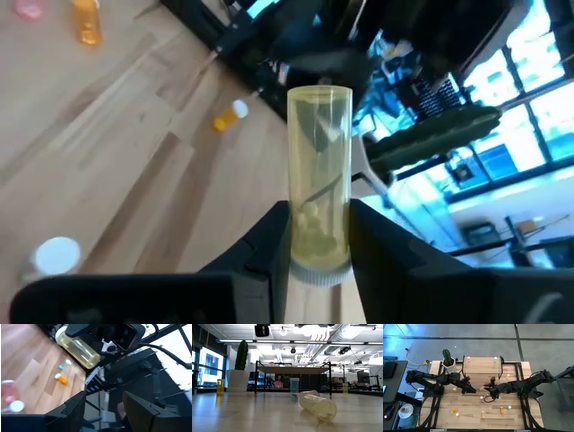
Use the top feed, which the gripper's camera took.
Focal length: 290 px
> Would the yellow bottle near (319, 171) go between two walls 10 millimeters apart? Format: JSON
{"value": false}
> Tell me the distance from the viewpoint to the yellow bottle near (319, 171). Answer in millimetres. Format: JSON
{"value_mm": 102}
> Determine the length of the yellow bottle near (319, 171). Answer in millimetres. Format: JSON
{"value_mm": 70}
